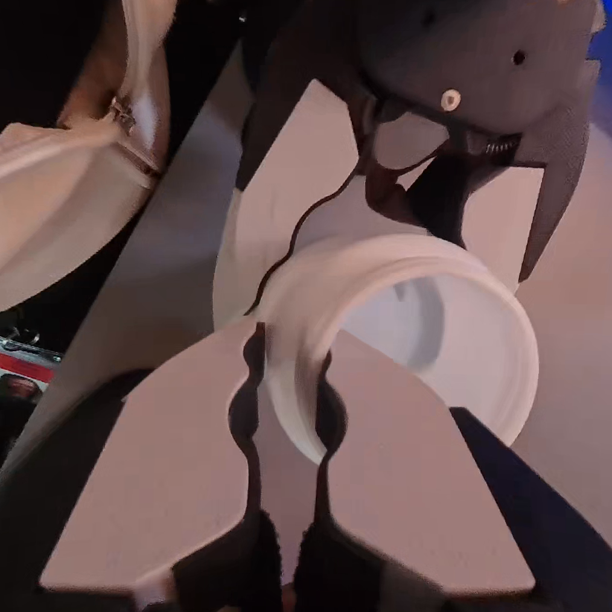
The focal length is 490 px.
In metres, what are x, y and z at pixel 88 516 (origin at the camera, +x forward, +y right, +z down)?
(0.068, -0.033, 0.032)

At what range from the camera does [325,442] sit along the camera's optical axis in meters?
0.103

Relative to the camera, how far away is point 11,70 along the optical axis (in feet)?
0.593

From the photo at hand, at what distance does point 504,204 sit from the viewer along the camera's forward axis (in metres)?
0.175

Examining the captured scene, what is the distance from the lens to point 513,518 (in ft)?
0.235

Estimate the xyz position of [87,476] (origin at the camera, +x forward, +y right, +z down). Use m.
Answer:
(0.075, -0.036, 0.028)

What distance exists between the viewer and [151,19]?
0.591 ft

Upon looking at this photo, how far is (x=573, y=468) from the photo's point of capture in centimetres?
37.3

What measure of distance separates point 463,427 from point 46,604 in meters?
0.072

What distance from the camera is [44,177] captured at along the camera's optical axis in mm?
186

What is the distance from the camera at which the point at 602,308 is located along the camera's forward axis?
0.355m

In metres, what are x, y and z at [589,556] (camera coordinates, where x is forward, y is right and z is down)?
(0.067, 0.040, 0.036)

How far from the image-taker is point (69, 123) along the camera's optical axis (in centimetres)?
20.5
